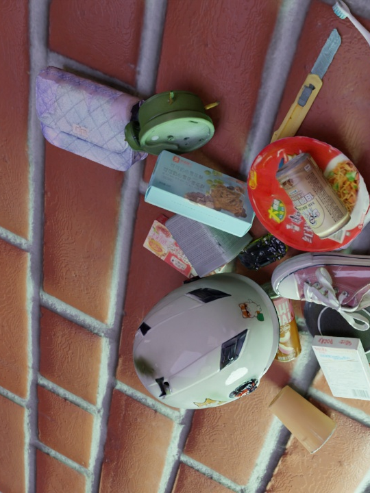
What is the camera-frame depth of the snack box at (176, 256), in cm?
116.8
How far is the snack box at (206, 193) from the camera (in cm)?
100.6
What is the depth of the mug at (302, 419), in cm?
123.9
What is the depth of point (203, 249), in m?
1.034
